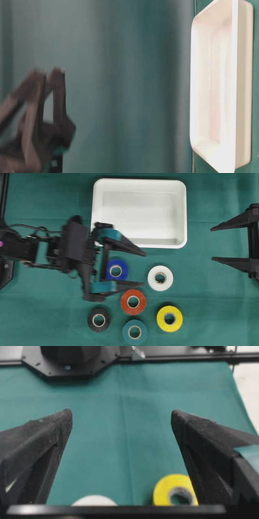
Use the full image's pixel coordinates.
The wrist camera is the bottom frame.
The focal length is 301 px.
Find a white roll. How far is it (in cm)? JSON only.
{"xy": [94, 500], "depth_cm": 40.1}
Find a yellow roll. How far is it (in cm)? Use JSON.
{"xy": [175, 491], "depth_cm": 42.7}
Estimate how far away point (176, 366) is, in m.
0.649
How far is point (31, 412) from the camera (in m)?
0.537
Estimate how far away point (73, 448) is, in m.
0.484
